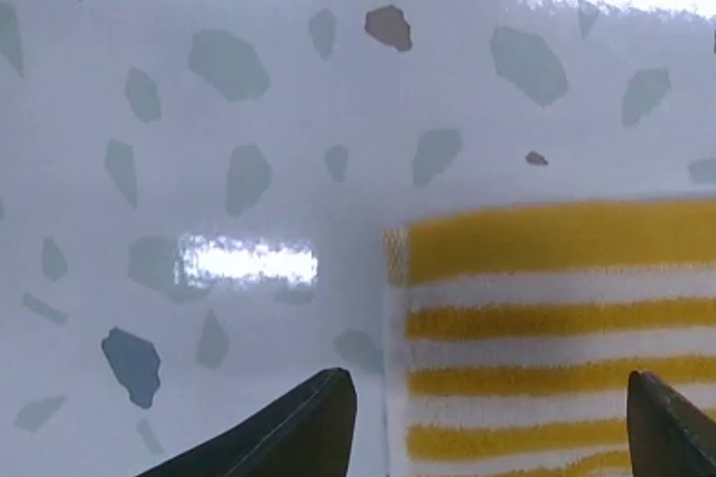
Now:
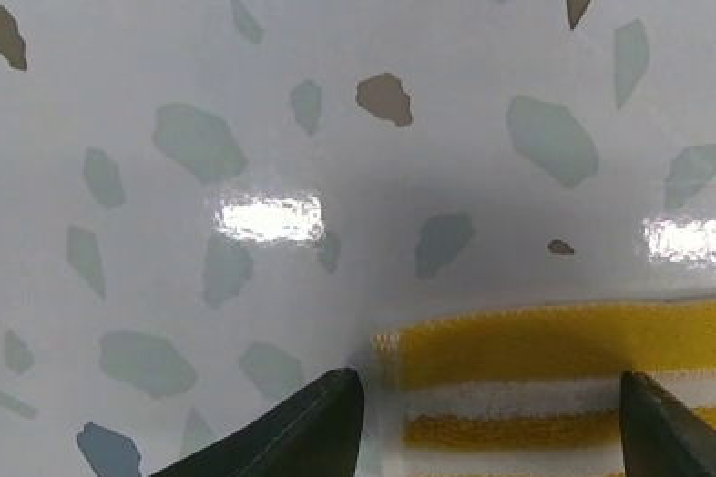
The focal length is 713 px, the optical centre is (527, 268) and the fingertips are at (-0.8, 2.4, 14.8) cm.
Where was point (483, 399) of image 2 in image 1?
[477, 289]
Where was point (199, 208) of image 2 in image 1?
[226, 123]
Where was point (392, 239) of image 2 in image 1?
[394, 150]
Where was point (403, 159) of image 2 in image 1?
[403, 79]
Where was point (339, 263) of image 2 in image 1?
[346, 172]
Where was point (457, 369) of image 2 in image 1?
[454, 263]
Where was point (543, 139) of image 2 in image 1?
[521, 63]
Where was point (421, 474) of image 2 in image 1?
[420, 365]
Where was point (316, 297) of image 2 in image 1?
[326, 203]
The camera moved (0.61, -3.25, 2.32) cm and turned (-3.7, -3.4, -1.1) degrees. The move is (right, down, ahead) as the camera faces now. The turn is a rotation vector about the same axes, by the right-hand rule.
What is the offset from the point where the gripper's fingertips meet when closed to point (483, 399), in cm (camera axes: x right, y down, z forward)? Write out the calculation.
Match in image 1: (477, 289)
Lens distortion: small
Corrected for the turn = (477, 289) rotated by (3.7, 3.4, 1.1) degrees = (519, 242)
Disparity in y = 242 − 399 = -157 px
Pixels from centre = 242 − 268 = -26 px
Depth = (focal length × move down − pixels from centre × move ahead) ÷ disparity = (713 × (-3.25) − (-26) × 2.32) ÷ (-157) = (-2317.25 − (-60.32)) ÷ (-157) = -2256.93 ÷ (-157) = 14.4 cm
Right of the camera = (x − centre x) × depth ÷ focal length = (483 − 527) × 14.4 ÷ 713 = -0.9 cm
Down from the camera = (y − centre y) × depth ÷ focal length = (399 − 268) × 14.4 ÷ 713 = 2.6 cm
Offset = (right, down, depth) − fingertips = (-0.9, 2.6, 14.4) − (-0.8, 2.4, 14.8) = (-0.1, 0.2, -0.4) cm
Between the fingers? yes
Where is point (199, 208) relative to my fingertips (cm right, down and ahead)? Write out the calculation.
Match in image 1: (226, 123)
Lens distortion: small
Corrected for the turn = (226, 123) rotated by (3.7, 3.4, 1.1) degrees = (274, 73)
Disparity in y = 73 − 208 = -135 px
Pixels from centre = 73 − 268 = -195 px
Depth = (focal length × move down − pixels from centre × move ahead) ÷ disparity = (713 × (-3.25) − (-195) × 2.32) ÷ (-135) = (-2317.25 − (-452.4)) ÷ (-135) = -1864.85 ÷ (-135) = 13.8 cm
Right of the camera = (x − centre x) × depth ÷ focal length = (199 − 527) × 13.8 ÷ 713 = -6.3 cm
Down from the camera = (y − centre y) × depth ÷ focal length = (208 − 268) × 13.8 ÷ 713 = -1.2 cm
Offset = (right, down, depth) − fingertips = (-6.3, -1.2, 13.8) − (-0.8, 2.4, 14.8) = (-5.5, -3.6, -1.0) cm
Between the fingers? no
